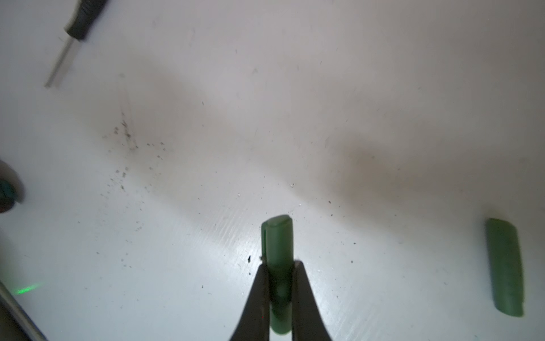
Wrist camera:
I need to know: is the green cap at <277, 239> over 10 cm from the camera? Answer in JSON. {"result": false}
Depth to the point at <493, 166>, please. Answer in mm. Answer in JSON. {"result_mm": 138}
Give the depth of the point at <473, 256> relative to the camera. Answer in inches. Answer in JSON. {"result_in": 5.5}
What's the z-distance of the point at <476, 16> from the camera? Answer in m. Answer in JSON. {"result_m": 0.143}
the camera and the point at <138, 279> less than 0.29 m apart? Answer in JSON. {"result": true}
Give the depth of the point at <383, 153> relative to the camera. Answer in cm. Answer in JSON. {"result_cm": 15.5}
